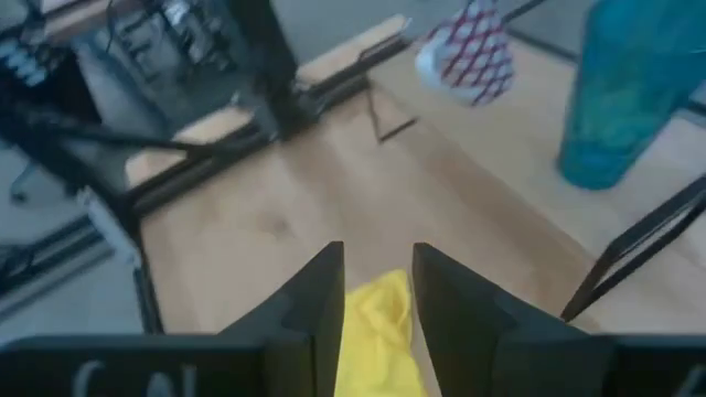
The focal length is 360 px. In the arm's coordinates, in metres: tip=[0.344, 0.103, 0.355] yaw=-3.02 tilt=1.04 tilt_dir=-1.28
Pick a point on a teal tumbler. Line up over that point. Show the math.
Teal tumbler: at (641, 75)
Where the gripper would land: below the picture
Gap right in the picture ~ 0.171 m
Gap up in the picture ~ 0.170 m
Picture right, in the arm's axes = (cos(yaw), sin(yaw)) = (cos(-3.02), sin(-3.02)) = (-0.993, -0.121)
Picture up, in the arm's axes = (-sin(yaw), cos(yaw)) = (0.121, -0.993)
Move = gap right * picture right + gap up * picture up = 0.171 * (-0.993, -0.121) + 0.170 * (0.121, -0.993) = (-0.149, -0.190) m
Goal = tip + move = (0.344, 0.103) + (-0.149, -0.190) = (0.195, -0.087) m
Length of the move = sqrt((-0.149)**2 + (-0.190)**2) = 0.241 m
Lined up already (within 0.02 m)? 0.241 >= 0.02, so no
